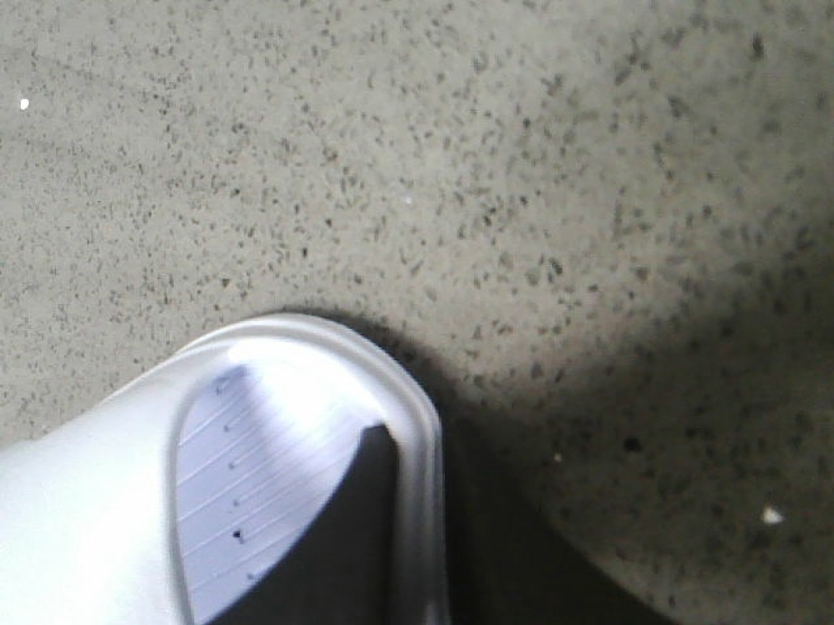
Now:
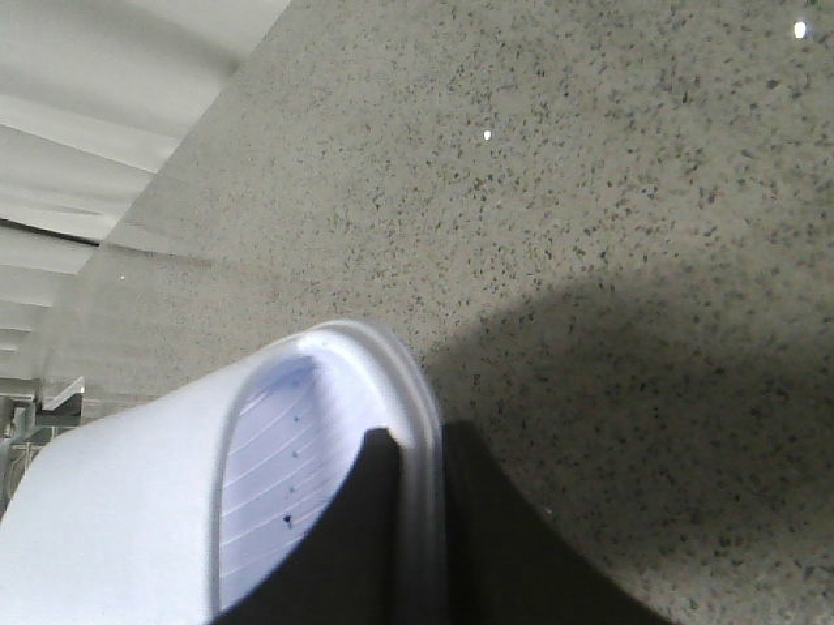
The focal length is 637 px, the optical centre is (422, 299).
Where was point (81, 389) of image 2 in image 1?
out of view
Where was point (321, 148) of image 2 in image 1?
out of view
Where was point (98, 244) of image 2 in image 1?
out of view
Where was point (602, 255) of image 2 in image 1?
hidden
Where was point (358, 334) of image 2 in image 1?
moved
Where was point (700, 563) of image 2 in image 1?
out of view
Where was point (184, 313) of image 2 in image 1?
out of view
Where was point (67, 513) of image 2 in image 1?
out of view
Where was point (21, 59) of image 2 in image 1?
out of view
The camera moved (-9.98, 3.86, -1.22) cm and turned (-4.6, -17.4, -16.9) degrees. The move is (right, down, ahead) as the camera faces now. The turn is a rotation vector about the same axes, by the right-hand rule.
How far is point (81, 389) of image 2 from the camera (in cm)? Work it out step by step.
Same point in image 1: out of view, so can't triangulate
Depth ≈ 80.2 cm
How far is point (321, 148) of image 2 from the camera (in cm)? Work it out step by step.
Same point in image 1: out of view, so can't triangulate
Depth ≈ 41.8 cm
